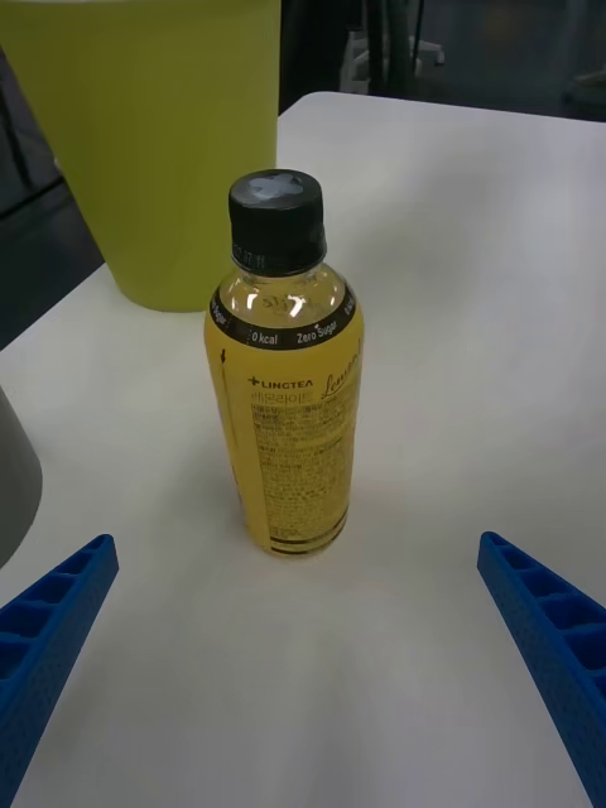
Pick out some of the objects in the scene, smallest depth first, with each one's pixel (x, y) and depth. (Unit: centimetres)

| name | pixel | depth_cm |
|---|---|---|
| yellow beverage bottle | [284, 332] | 16.8 |
| yellow beverage bottle | [149, 111] | 30.7 |

